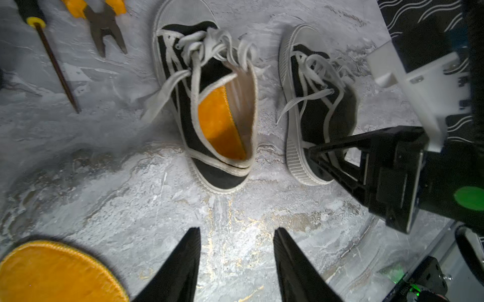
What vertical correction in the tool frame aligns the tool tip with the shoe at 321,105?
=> up: 1.9 centimetres
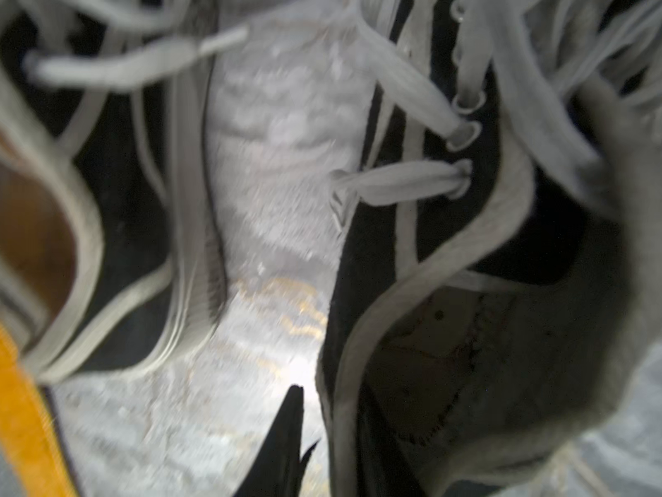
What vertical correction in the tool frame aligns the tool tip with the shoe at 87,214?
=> up: 5.3 centimetres
